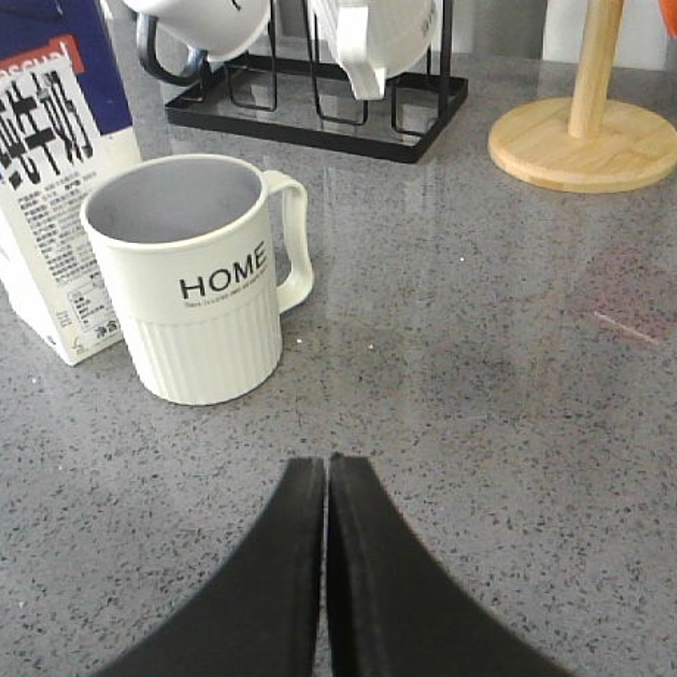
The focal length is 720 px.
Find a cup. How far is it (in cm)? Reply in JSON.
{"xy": [178, 212], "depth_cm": 37.7}
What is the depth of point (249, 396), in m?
0.360
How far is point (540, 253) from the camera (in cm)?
43.7
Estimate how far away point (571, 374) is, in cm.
35.8
